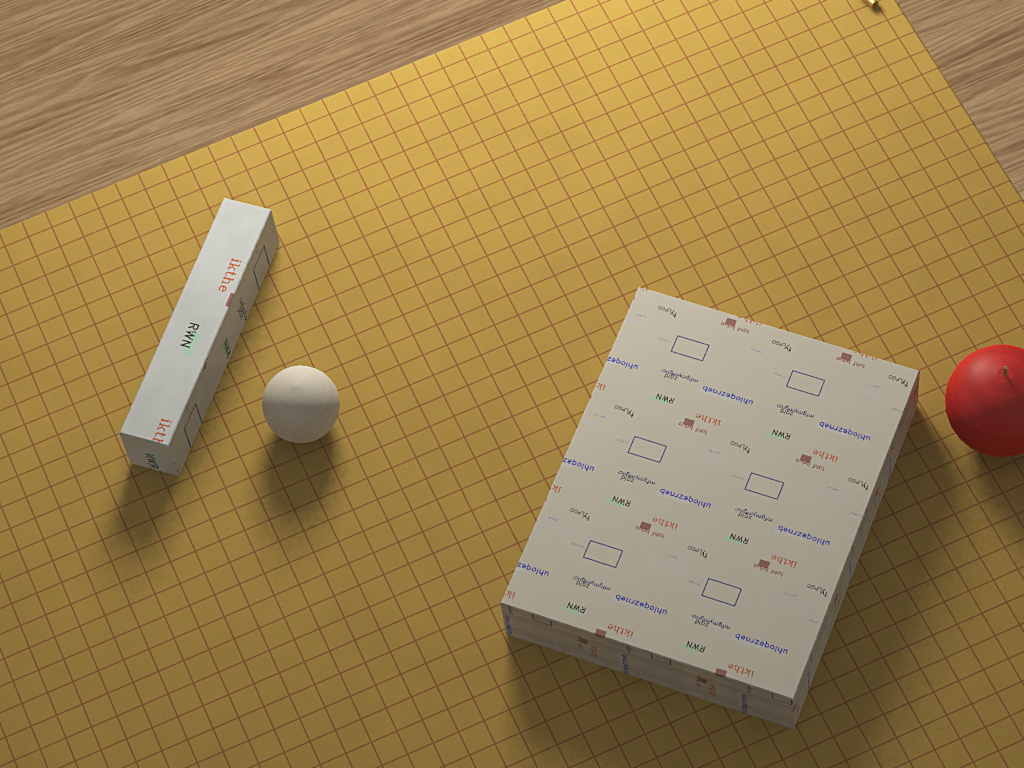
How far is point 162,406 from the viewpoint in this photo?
7.294ft

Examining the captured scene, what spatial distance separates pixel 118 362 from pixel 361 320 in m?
0.177

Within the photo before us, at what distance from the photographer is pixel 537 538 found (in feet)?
7.040

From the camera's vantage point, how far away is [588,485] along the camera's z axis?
2163 mm

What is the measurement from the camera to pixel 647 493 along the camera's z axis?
215.6cm

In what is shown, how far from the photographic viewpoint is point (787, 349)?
2203 mm

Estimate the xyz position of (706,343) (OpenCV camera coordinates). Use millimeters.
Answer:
(134, -28, 2210)

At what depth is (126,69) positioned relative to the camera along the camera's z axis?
325.9 centimetres

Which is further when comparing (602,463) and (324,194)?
(324,194)

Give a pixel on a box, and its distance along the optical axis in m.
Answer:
(712, 506), 2.148 m

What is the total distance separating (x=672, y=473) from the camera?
85.13 inches

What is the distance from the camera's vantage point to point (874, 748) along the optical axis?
2.106 m

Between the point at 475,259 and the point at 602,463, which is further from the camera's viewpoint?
the point at 475,259

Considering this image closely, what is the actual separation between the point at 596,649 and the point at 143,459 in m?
0.356

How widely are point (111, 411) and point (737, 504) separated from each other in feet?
1.506

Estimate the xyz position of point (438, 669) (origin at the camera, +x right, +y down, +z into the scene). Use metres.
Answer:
(-0.050, 0.192, 2.158)

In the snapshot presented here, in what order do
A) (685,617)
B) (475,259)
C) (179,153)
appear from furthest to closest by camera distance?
(179,153)
(475,259)
(685,617)

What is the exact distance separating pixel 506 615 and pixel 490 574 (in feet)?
0.192
